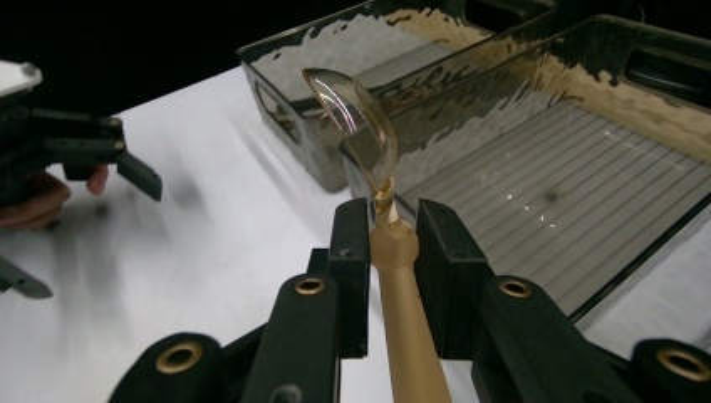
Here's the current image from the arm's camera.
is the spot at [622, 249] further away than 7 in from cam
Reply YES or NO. YES
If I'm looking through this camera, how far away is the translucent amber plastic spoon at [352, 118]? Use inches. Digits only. 4.3
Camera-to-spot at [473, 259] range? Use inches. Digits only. 2.9
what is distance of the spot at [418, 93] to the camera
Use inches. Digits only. 11.2
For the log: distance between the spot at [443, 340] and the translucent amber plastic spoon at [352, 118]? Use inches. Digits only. 2.6
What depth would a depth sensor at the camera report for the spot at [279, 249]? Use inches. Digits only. 10.8
